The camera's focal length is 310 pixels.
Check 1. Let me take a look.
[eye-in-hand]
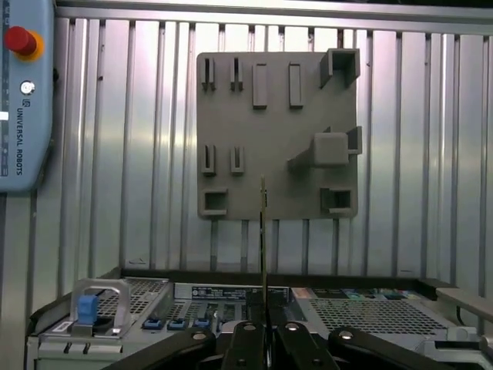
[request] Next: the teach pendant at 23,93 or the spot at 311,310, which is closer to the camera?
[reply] The spot at 311,310 is the nearer one.
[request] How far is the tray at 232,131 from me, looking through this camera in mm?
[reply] The tray at 232,131 sits about 394 mm away.
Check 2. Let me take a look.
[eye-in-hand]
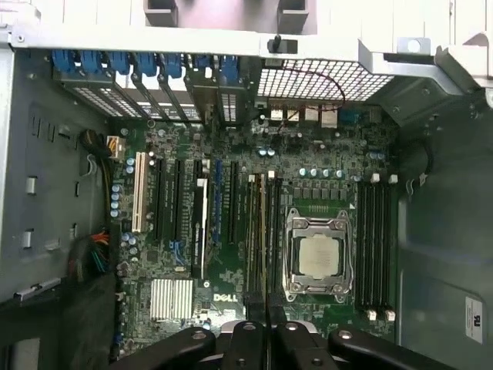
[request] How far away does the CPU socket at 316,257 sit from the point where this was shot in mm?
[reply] Somewhere near 333 mm.
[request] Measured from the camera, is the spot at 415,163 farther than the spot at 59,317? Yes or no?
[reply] Yes.
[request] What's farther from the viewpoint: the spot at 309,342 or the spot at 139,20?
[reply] The farther one is the spot at 139,20.
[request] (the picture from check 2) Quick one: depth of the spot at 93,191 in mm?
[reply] It's 310 mm away.
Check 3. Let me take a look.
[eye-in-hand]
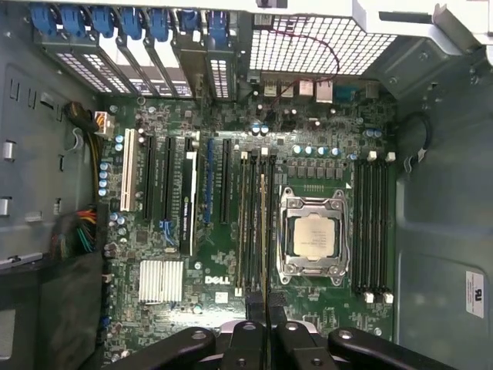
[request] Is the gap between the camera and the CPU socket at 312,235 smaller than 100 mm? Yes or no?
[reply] No.
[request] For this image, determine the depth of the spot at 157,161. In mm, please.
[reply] Around 329 mm.
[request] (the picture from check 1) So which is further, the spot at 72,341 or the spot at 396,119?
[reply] The spot at 396,119 is more distant.
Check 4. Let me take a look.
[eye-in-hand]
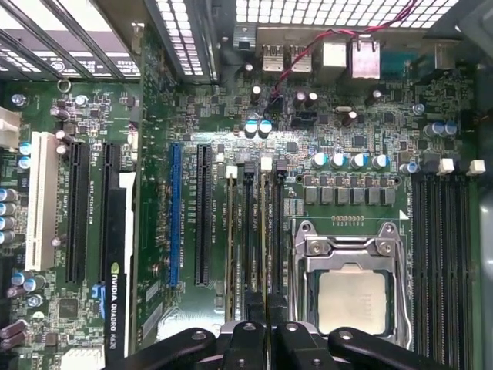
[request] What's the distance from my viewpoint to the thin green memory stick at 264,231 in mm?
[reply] Approximately 194 mm.
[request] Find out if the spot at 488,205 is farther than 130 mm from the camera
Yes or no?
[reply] Yes.
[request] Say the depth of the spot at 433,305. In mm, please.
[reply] Around 198 mm.
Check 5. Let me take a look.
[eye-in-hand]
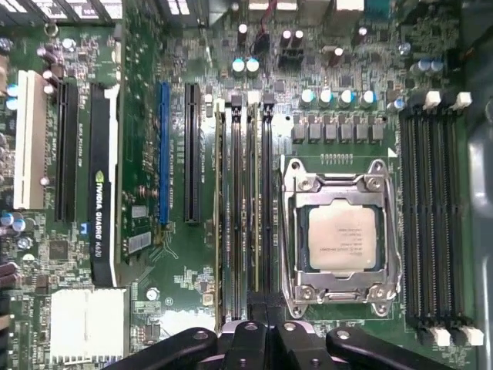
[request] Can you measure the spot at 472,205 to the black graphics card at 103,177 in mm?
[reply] They're about 227 mm apart.
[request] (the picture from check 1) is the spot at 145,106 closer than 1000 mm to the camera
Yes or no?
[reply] Yes.
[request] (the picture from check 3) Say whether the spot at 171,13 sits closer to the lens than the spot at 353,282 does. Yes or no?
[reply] Yes.
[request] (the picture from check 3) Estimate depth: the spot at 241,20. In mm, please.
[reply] 215 mm or so.
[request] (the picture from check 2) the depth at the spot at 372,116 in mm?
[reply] Around 326 mm.
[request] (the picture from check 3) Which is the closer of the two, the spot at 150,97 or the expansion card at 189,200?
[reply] The expansion card at 189,200 is in front.
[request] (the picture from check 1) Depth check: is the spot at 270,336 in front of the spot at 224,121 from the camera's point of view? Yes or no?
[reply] Yes.
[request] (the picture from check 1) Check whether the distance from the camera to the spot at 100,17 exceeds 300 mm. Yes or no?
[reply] Yes.
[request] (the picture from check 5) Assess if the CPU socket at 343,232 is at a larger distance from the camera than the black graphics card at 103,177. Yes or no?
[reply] Yes.
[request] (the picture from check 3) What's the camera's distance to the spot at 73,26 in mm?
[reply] It's 212 mm away.
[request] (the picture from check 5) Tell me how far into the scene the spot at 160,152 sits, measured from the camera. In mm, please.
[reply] Estimated at 191 mm.
